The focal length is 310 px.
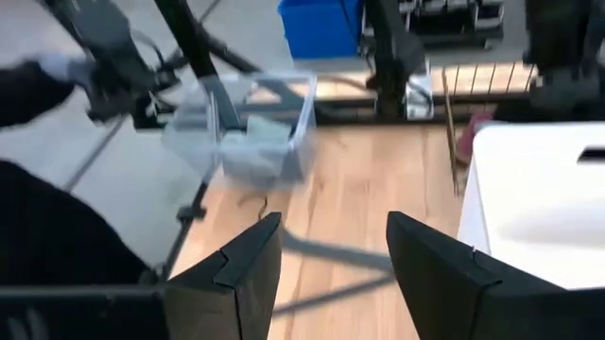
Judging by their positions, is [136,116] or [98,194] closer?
[136,116]

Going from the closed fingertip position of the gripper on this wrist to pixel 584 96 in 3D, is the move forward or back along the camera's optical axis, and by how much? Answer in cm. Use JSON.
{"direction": "forward", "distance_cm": 20.7}

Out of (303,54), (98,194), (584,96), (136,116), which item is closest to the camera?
(584,96)

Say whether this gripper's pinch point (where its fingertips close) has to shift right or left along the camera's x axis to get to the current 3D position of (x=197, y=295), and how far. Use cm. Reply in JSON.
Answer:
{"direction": "left", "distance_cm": 2.5}

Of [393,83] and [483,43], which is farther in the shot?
[483,43]

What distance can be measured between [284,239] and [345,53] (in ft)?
6.87

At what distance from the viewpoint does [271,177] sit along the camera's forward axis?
55.4 centimetres

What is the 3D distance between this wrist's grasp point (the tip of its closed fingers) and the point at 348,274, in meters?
0.38

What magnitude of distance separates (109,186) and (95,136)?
2.083 feet

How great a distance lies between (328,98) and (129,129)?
2078 mm

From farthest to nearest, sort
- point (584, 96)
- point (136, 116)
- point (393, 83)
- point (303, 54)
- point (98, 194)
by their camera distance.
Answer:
point (303, 54) → point (98, 194) → point (136, 116) → point (393, 83) → point (584, 96)

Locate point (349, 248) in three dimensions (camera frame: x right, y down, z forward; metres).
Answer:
(0.071, 0.121, 0.481)

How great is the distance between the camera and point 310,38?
7.431ft

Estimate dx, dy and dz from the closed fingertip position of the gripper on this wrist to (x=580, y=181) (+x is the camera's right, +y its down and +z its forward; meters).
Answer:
(0.291, -0.008, 0.219)

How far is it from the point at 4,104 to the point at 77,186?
178.1 cm

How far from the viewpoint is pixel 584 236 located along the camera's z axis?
0.40m

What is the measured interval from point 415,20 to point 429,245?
2.44 m

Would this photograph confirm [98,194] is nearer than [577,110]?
No

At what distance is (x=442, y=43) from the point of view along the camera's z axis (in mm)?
2143

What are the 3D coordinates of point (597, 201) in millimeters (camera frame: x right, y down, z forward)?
(337, 33, 346)

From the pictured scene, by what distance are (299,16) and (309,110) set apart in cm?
194.2

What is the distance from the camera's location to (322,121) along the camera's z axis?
670 millimetres

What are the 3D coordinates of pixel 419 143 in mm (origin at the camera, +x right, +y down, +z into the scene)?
(224, -57, 592)

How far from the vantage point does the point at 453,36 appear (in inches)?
82.44

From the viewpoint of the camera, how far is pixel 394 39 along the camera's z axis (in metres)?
0.49

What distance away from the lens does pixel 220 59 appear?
0.58 metres

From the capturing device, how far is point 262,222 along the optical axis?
9.4cm
